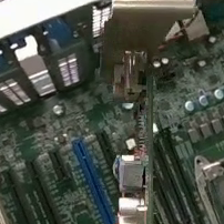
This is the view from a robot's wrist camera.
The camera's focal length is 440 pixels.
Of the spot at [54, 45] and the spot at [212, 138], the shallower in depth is the spot at [54, 45].
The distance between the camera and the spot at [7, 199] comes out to 13.7 inches.
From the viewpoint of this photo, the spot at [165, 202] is 13.8 inches away.
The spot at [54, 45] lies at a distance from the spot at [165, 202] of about 6.4 inches.
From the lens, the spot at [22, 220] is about 13.6 inches away.
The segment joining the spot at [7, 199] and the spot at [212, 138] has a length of 6.9 inches.
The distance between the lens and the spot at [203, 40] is 14.7 inches.
